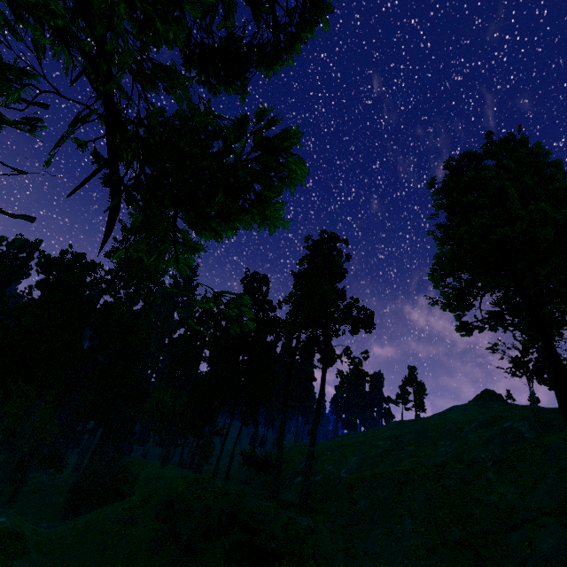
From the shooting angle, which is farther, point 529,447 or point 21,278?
point 21,278

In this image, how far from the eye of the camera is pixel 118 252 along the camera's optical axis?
6.61ft

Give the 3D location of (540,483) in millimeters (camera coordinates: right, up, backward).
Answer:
(20312, -15767, -22375)

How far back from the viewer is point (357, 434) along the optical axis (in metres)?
60.9

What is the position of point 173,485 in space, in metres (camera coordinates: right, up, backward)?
(-12.13, -22.17, -31.19)

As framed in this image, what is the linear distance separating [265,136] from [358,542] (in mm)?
30339

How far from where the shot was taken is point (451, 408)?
195 ft

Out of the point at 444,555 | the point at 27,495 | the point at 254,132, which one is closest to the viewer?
the point at 254,132

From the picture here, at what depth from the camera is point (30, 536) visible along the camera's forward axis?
2633cm

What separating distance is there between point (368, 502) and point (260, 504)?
1168 centimetres

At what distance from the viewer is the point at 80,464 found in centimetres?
6469

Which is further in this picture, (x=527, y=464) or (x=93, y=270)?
(x=93, y=270)

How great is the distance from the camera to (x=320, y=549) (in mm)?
20828

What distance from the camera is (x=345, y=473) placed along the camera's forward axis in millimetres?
35875

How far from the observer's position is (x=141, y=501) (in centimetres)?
2933

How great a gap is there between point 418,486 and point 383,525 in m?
4.87

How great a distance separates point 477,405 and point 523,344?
2577 cm

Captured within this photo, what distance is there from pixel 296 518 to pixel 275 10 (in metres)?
31.2

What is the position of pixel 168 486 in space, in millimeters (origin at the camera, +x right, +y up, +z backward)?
(-12558, -22255, -31031)

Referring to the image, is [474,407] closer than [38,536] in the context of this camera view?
No

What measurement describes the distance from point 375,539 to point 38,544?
29896 mm

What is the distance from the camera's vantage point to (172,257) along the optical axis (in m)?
1.93

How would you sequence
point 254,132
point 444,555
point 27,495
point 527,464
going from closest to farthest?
point 254,132
point 444,555
point 527,464
point 27,495
